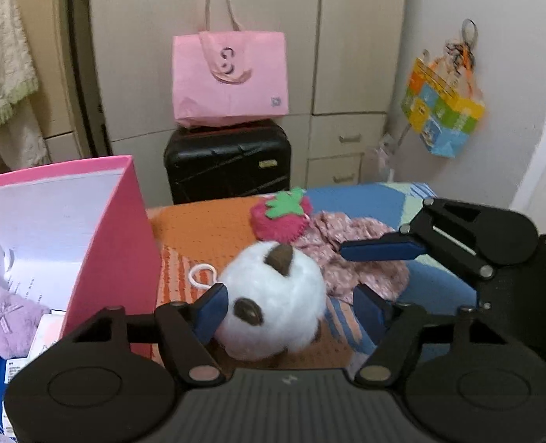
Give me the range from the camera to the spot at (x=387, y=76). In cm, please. 94.8 cm
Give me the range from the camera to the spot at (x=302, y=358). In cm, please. 19.0 cm
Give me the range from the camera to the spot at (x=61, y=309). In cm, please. 19.8 cm
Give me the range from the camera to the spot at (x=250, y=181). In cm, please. 79.2 cm
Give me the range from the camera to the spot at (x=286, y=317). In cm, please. 15.5 cm
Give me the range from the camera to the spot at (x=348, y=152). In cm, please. 112.8 cm
